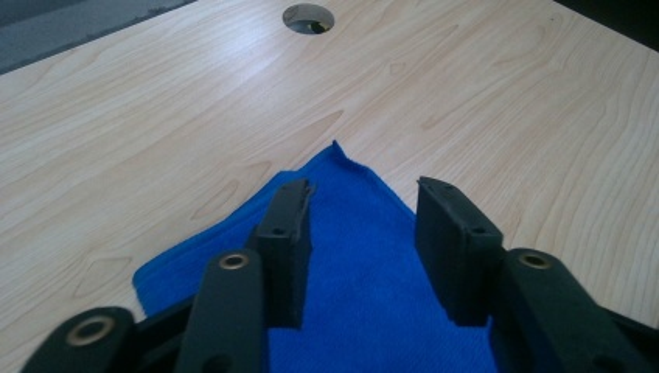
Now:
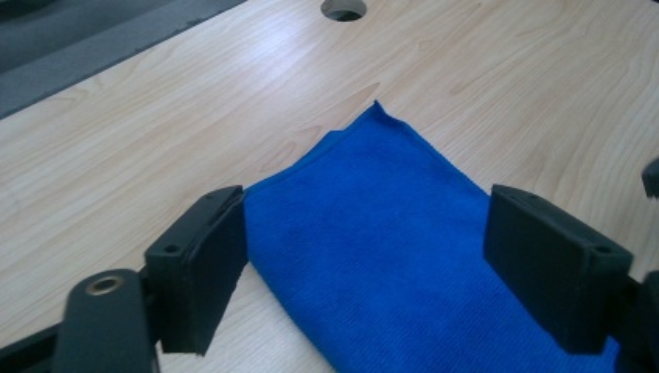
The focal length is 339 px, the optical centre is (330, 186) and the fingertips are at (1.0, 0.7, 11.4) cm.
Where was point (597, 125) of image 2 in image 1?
[576, 172]
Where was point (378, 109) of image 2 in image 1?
[337, 150]
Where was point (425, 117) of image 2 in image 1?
[392, 155]
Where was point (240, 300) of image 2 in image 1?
out of view
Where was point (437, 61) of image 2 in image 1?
[409, 88]
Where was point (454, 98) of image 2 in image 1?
[426, 134]
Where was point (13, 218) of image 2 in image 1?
out of view
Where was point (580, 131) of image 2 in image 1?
[559, 179]
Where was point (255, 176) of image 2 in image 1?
[185, 224]
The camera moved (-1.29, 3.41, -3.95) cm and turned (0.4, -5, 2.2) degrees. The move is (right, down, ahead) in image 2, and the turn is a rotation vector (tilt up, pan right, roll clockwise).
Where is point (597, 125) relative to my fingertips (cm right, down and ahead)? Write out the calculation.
Same point in image 1: (576, 172)
Lens distortion: small
With the camera's turn undone = (576, 172) rotated by (-0.4, 5, -2.2) degrees = (623, 163)
Shift in y = 163 - 125 = 38 px
Pixels from centre = 163 - 186 = -23 px
Depth = (focal length * move down - pixels from centre * move ahead) / shift = (339 * 3.41 - (-23) * (-3.95)) / 38 = (1155.99 - 90.85) / 38 = 1065.14 / 38 = 28.0 cm
Right of the camera ~ 22.4 cm
Down from the camera ~ -5.2 cm
Offset = (right, down, depth) - fingertips = (22.4, -5.2, 28.0) - (1.0, 0.7, 11.4) = (21.4, -5.9, 16.6) cm
Between the fingers? no
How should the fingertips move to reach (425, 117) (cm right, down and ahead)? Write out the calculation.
Same point in image 1: (392, 155)
Lens distortion: small
With the camera's turn undone = (392, 155) rotated by (-0.4, 5, -2.2) degrees = (422, 154)
Shift in y = 154 - 117 = 37 px
Pixels from centre = 154 - 186 = -32 px
Depth = (focal length * move down - pixels from centre * move ahead) / shift = (339 * 3.41 - (-32) * (-3.95)) / 37 = (1155.99 - 126.4) / 37 = 1029.59 / 37 = 27.8 cm
Right of the camera = (x - centre x) * depth / focal length = (425 - 330) * 27.8 / 339 = 7.8 cm
Down from the camera = (y - centre y) * depth / focal length = (117 - 186) * 27.8 / 339 = -5.7 cm
Offset = (right, down, depth) - fingertips = (7.8, -5.7, 27.8) - (1.0, 0.7, 11.4) = (6.8, -6.4, 16.4) cm
Between the fingers? no
